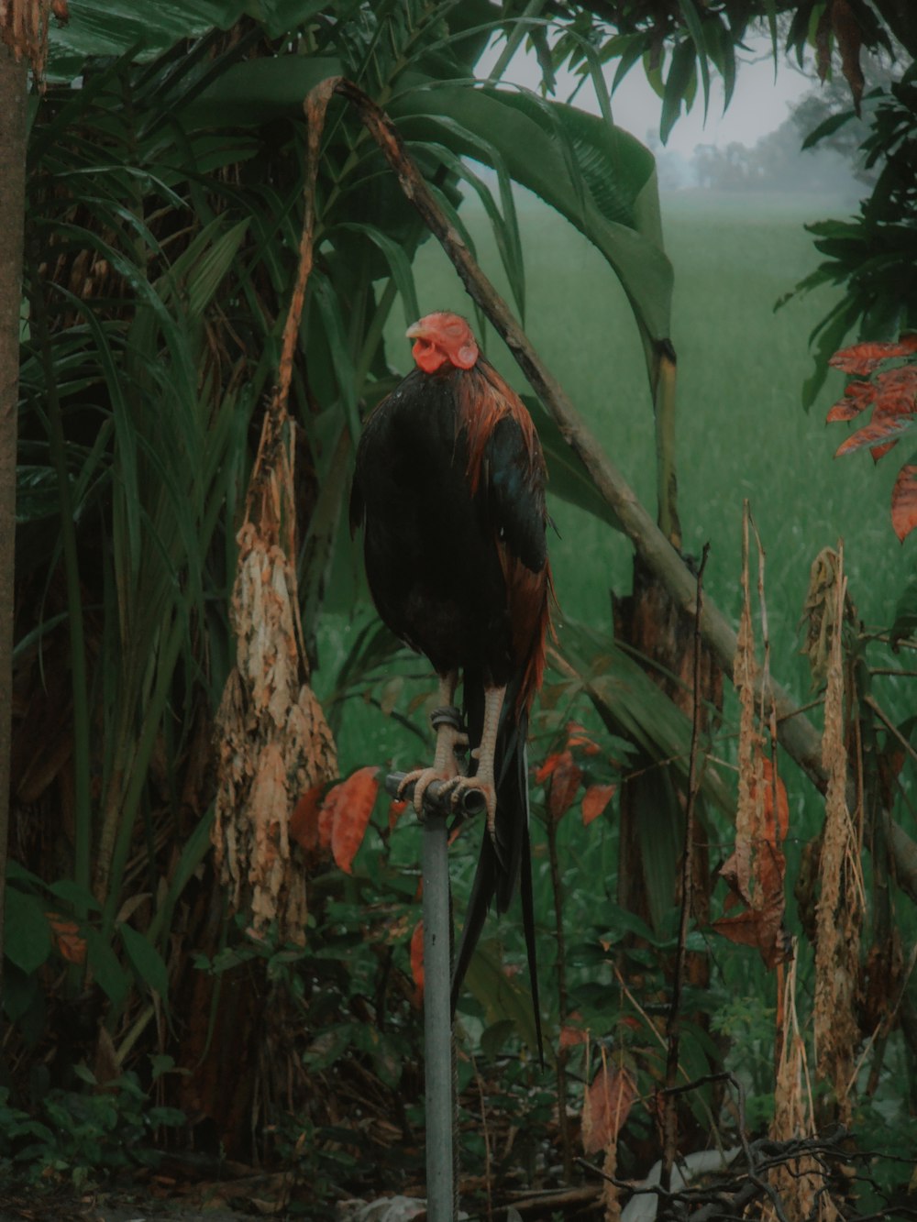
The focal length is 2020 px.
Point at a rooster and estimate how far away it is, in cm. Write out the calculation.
Pixel: (466, 582)
Edges: (436, 313), (539, 1046)
Size in the image = sqrt((539 - 436)**2 + (1046 - 313)**2) = 740 px
True size ~ 66.6 cm
Depth = focal length * true size / size in the image = 2020 * 66.6 / 740 = 181.8 cm
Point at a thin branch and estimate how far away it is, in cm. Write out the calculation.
Pixel: (685, 901)
Edges: (666, 1184), (704, 544)
Size in the image = sqrt((704 - 666)**2 + (1184 - 544)**2) = 641 px
True size ~ 60.4 cm
Depth = focal length * true size / size in the image = 2020 * 60.4 / 641 = 190.3 cm
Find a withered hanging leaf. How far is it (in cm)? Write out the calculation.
Pixel: (838, 894)
Edges: (843, 556), (843, 1118)
Size in the image = 1118 - 556 = 562 px
True size ~ 55.0 cm
Depth = focal length * true size / size in the image = 2020 * 55.0 / 562 = 197.7 cm
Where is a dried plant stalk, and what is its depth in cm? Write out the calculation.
Pixel: (274, 656)
Edges: (256, 931), (317, 94)
Size in the image = sqrt((317 - 256)**2 + (931 - 94)**2) = 839 px
True size ~ 85.7 cm
Depth = focal length * true size / size in the image = 2020 * 85.7 / 839 = 206.3 cm
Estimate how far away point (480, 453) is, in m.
1.75
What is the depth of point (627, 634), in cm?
277.0
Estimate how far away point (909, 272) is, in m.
2.86
